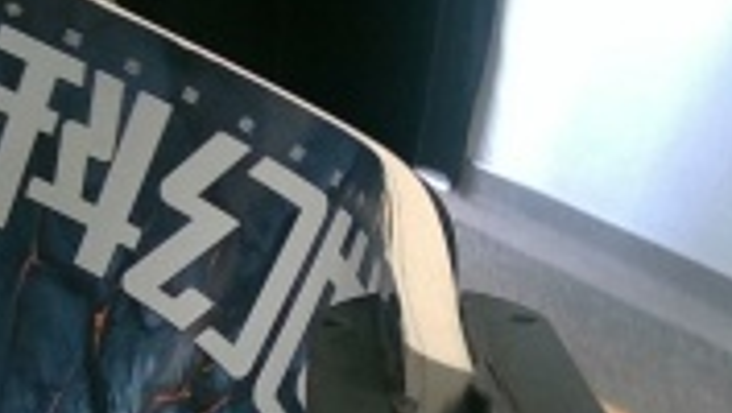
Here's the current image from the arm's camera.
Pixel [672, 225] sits 1.88 m from the camera.
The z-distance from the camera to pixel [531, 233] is 2.07 m.
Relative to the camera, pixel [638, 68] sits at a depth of 1.82 m.
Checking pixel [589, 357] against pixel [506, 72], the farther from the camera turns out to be pixel [506, 72].
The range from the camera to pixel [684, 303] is 1.85 m.
